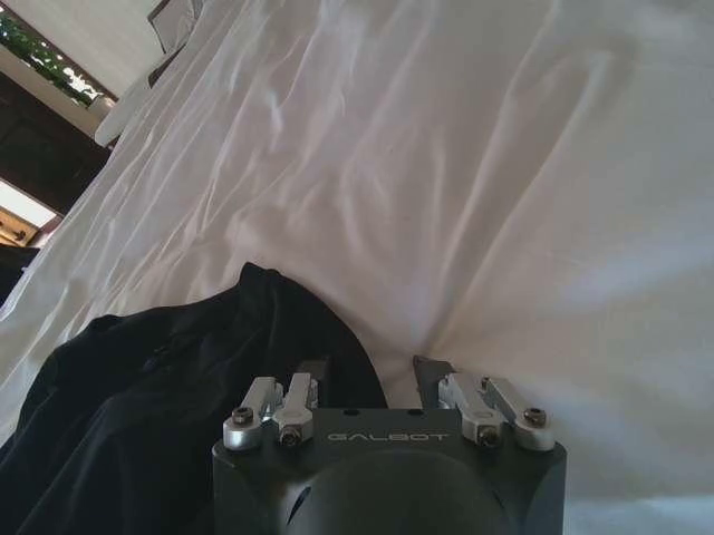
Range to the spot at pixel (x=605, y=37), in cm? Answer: 22.2 cm
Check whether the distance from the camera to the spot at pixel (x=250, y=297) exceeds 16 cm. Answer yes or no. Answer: yes
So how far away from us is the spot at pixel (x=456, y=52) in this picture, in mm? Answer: 294 mm
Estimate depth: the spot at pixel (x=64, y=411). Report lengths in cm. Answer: 31.4 cm
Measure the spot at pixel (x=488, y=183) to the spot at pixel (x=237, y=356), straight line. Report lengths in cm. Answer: 16.3 cm
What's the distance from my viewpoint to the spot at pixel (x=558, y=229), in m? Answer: 0.180 m
